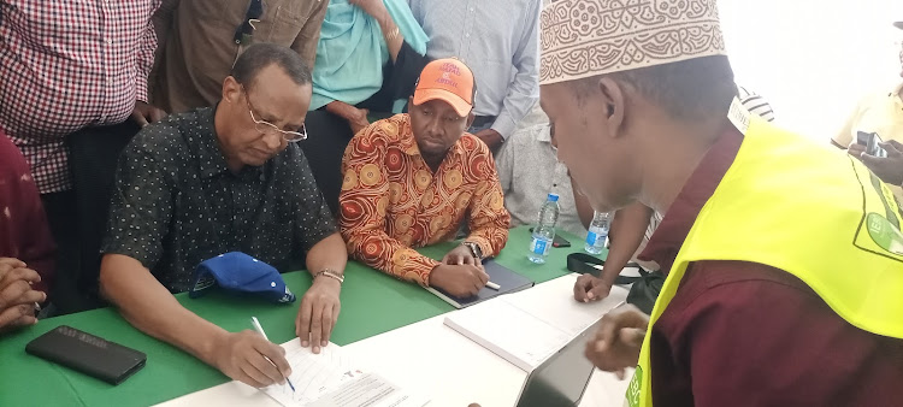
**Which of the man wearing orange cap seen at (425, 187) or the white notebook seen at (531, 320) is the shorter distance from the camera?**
The white notebook

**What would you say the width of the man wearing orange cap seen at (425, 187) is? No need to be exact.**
About 0.4 m

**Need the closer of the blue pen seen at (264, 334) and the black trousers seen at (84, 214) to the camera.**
The blue pen

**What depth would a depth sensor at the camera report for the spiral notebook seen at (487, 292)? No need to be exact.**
About 1.6 m

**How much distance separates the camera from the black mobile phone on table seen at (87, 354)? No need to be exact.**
About 1.1 m

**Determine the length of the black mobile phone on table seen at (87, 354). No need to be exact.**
About 0.2 m

